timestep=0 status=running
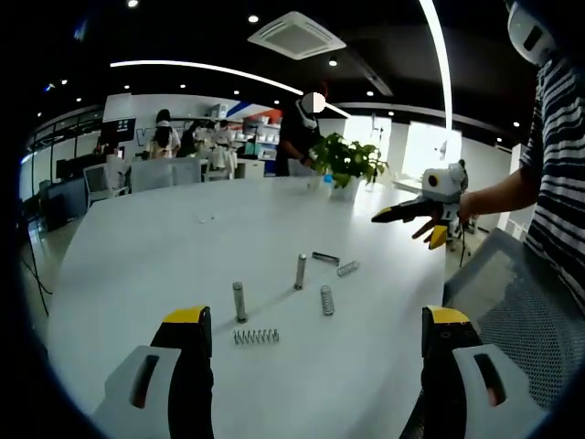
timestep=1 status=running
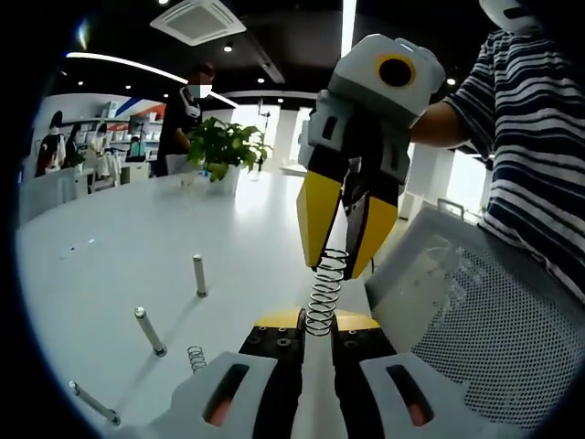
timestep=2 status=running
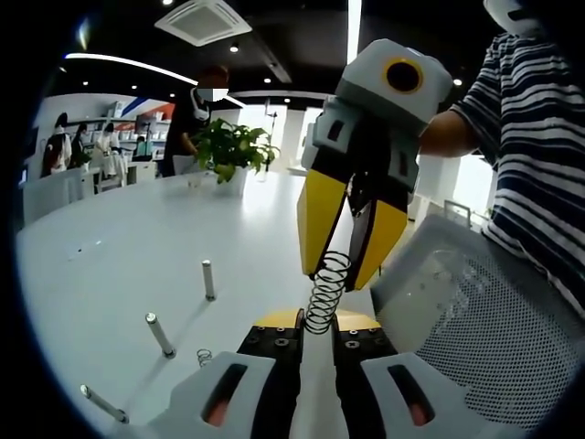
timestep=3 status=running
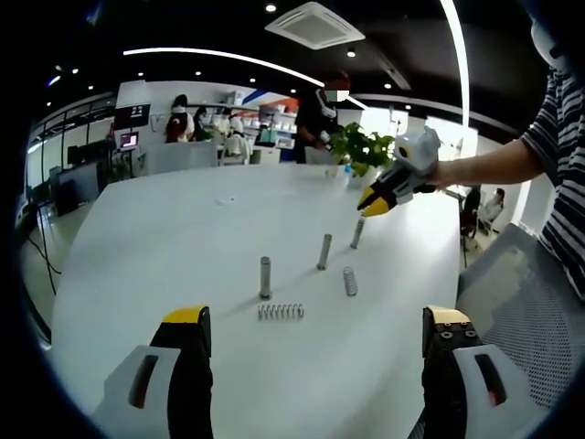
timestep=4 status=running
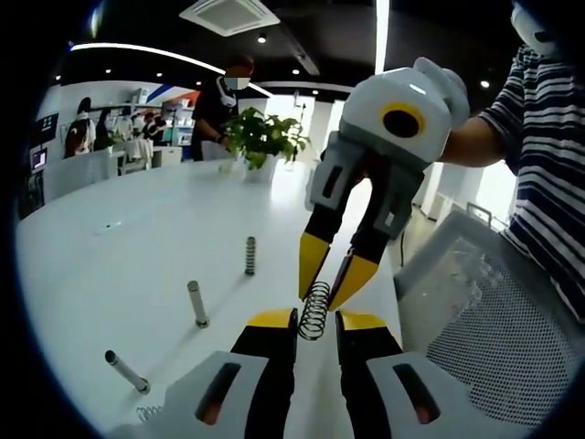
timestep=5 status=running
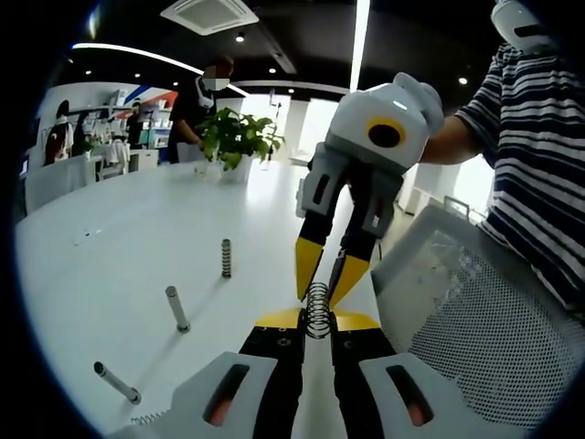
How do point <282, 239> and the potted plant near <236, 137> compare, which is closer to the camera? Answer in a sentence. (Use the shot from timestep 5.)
Of point <282, 239> and the potted plant near <236, 137>, nearest the camera position is point <282, 239>.
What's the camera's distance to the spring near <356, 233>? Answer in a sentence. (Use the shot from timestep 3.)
Seen from the camera, the spring near <356, 233> lies at a depth of 0.367 m.
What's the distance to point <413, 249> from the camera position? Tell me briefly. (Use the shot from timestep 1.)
The image puts point <413, 249> at a depth of 0.268 m.
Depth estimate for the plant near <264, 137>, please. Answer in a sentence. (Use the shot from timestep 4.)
The distance between the lens and the plant near <264, 137> is 0.729 m.
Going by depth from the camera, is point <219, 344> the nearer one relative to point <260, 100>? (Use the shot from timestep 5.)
Yep.
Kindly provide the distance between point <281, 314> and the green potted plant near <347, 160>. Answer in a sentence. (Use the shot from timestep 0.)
The segment joining point <281, 314> and the green potted plant near <347, 160> has a length of 0.791 m.
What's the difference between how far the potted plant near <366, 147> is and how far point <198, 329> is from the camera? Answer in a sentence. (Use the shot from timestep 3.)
The camera's distance to the potted plant near <366, 147> is greater than its distance to point <198, 329> by 0.765 m.
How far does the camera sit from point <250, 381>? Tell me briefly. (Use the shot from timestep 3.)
The z-distance from the camera to point <250, 381> is 0.124 m.
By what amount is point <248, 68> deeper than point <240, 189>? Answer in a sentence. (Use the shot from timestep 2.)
Along the optical axis, point <248, 68> is offset behind point <240, 189> by 2.088 m.
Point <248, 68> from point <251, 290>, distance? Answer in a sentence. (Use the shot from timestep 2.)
Taking depth into account, point <248, 68> and point <251, 290> are 4.405 m apart.
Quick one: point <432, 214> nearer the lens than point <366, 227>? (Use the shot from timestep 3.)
Nope.
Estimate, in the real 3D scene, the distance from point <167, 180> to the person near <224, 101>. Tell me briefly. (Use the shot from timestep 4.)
Point <167, 180> and the person near <224, 101> are 0.847 m apart.
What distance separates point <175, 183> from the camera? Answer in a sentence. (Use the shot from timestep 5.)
From where the picture was taken, point <175, 183> is about 0.644 m away.
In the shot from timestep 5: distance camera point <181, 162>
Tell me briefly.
From the lens, point <181, 162> is about 1.138 m away.
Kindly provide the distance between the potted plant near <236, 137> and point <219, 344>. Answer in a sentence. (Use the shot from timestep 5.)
The distance of the potted plant near <236, 137> from point <219, 344> is about 0.754 m.
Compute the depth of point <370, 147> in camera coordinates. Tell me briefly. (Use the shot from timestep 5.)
The range from the camera to point <370, 147> is 0.129 m.
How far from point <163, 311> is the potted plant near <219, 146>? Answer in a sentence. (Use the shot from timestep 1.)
The actual distance between the potted plant near <219, 146> and point <163, 311> is close to 0.680 m.
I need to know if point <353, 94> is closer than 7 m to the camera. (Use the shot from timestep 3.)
Yep.
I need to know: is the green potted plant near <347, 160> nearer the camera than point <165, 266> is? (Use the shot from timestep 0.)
Nope.
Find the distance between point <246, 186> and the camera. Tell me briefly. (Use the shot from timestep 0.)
Point <246, 186> appears at a camera distance of 1.015 m.
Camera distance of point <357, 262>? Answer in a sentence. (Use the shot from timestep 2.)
The estimated depth of point <357, 262> from the camera is 0.084 m.
